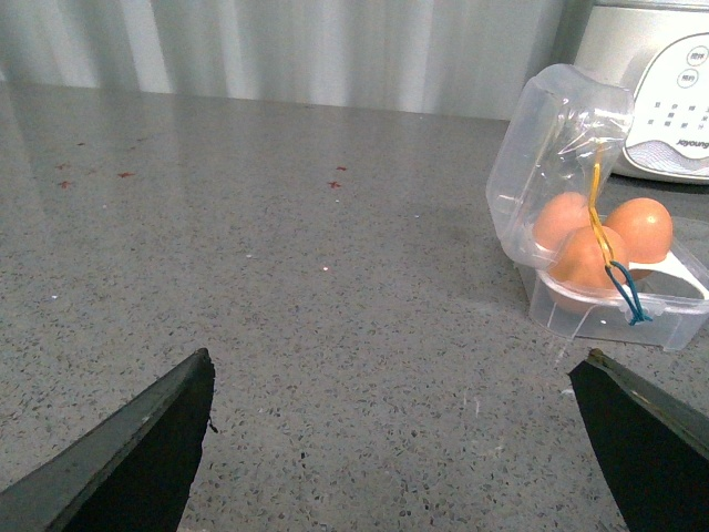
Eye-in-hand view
side offset the egg at (640, 221) = right by 0.175 meters
